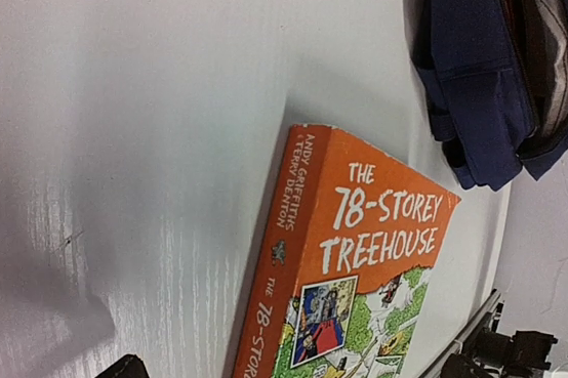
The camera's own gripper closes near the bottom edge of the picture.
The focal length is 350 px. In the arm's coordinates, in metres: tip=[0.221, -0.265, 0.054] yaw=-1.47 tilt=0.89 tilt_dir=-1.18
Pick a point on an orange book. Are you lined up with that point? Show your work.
Orange book: at (358, 223)
Going straight down, the gripper lands at: (191, 311)
Offset right in the picture: about 0.073 m
Offset up in the picture: about 0.026 m
Picture right, in the arm's axes = (cos(yaw), sin(yaw)) = (cos(-1.47), sin(-1.47)) = (0.101, -0.995)
Picture up, in the arm's axes = (-sin(yaw), cos(yaw)) = (0.995, 0.101)
Move = offset right * picture right + offset up * picture up = 0.073 * (0.101, -0.995) + 0.026 * (0.995, 0.101) = (0.033, -0.070) m
New position = tip + move = (0.221, -0.265) + (0.033, -0.070) = (0.254, -0.335) m
Length of the move = sqrt(0.033^2 + (-0.070)^2) = 0.077 m
Lined up (within 0.02 m)? 0.077 >= 0.02, so no
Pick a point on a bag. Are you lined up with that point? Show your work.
Bag: at (503, 54)
Going straight down, the gripper lands at: (191, 311)
Offset right in the picture: about 0.178 m
Offset up in the picture: about 0.122 m
Picture right, in the arm's axes = (cos(yaw), sin(yaw)) = (cos(-1.47), sin(-1.47)) = (0.101, -0.995)
Picture up, in the arm's axes = (-sin(yaw), cos(yaw)) = (0.995, 0.101)
Move = offset right * picture right + offset up * picture up = 0.178 * (0.101, -0.995) + 0.122 * (0.995, 0.101) = (0.139, -0.165) m
New position = tip + move = (0.221, -0.265) + (0.139, -0.165) = (0.360, -0.430) m
Length of the move = sqrt(0.139^2 + (-0.165)^2) = 0.216 m
Lined up (within 0.02 m)? 0.216 >= 0.02, so no
